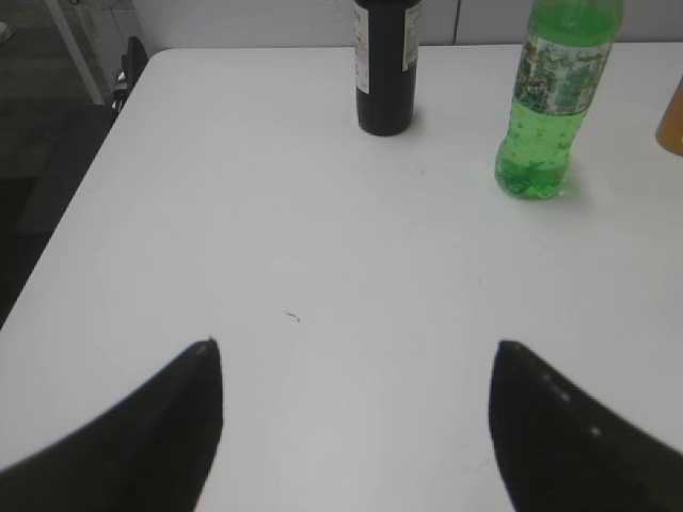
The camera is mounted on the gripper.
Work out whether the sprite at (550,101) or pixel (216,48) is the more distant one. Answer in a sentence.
Of the sprite at (550,101) and pixel (216,48), the camera is farther from pixel (216,48).
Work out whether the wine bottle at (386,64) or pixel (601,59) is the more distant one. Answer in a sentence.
Of the wine bottle at (386,64) and pixel (601,59), the camera is farther from the wine bottle at (386,64).
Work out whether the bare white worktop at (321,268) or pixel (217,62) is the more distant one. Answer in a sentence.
Of the bare white worktop at (321,268) and pixel (217,62), the camera is farther from pixel (217,62).
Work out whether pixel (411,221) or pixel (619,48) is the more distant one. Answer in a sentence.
Of pixel (411,221) and pixel (619,48), the camera is farther from pixel (619,48).
